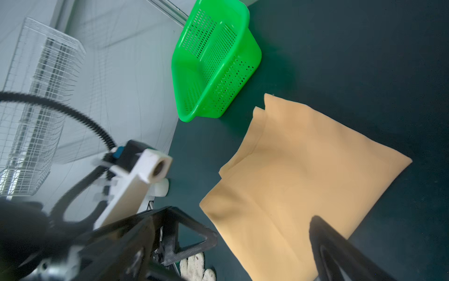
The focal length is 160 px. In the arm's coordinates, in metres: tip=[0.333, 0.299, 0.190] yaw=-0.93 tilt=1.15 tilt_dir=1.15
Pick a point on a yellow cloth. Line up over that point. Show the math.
Yellow cloth: at (304, 168)
Going straight down, the gripper lands at: (328, 221)
Offset right in the picture ≈ -0.009 m
Offset up in the picture ≈ 0.064 m
Picture right, in the arm's axes = (cos(yaw), sin(yaw)) = (cos(-0.93), sin(-0.93)) = (0.598, -0.802)
Picture up, in the arm's axes = (-sin(yaw), cos(yaw)) = (0.802, 0.598)
Move = offset right × picture right + offset up × picture up = -0.009 × (0.598, -0.802) + 0.064 × (0.802, 0.598) = (0.046, 0.045) m
Goal = tip + move = (0.333, 0.299) + (0.046, 0.045) = (0.379, 0.344) m
Distance to move = √(0.046² + 0.045²) = 0.064 m
Lined up before moving (within 0.02 m)? 0.064 ≥ 0.02, so no
